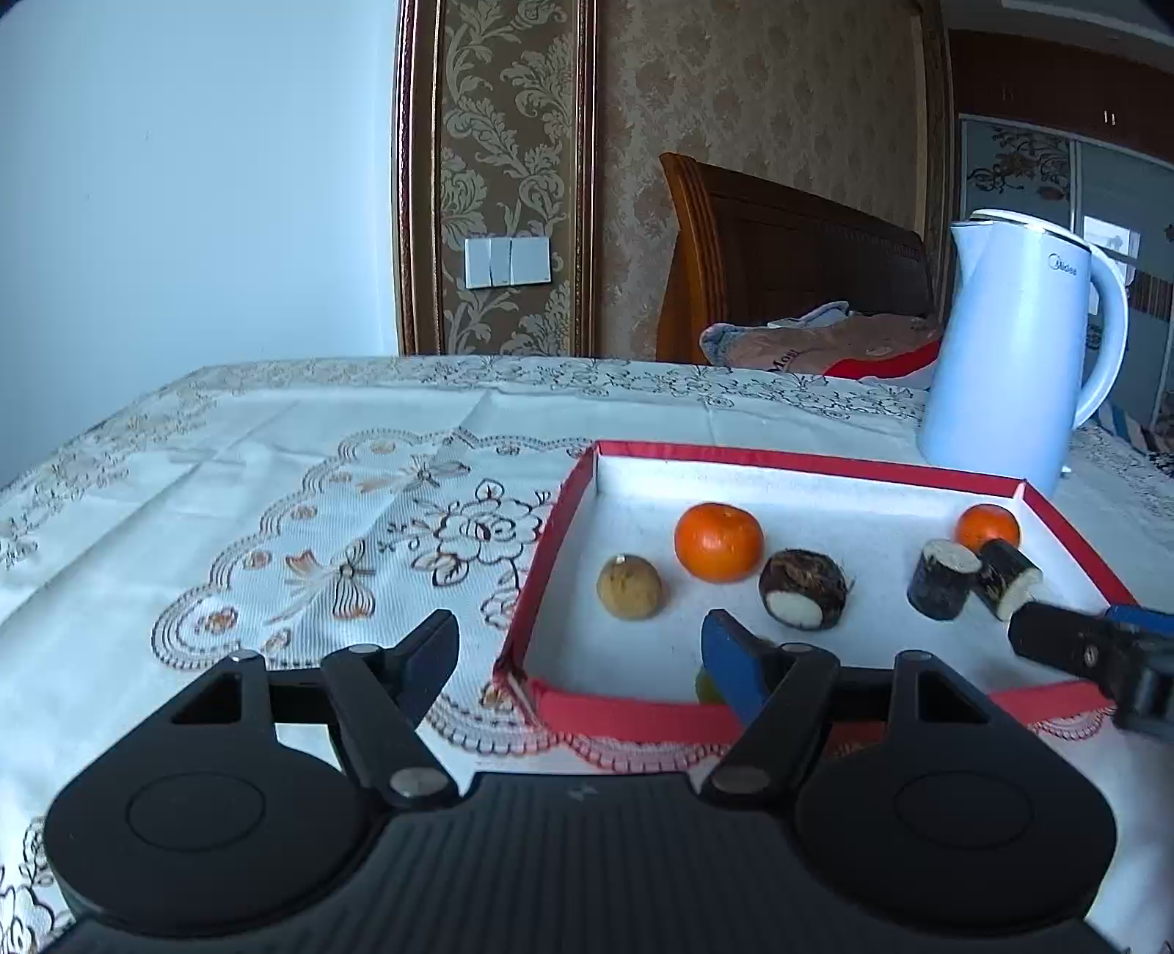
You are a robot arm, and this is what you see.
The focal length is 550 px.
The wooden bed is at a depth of 123 cm.
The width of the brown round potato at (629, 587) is 3 cm.
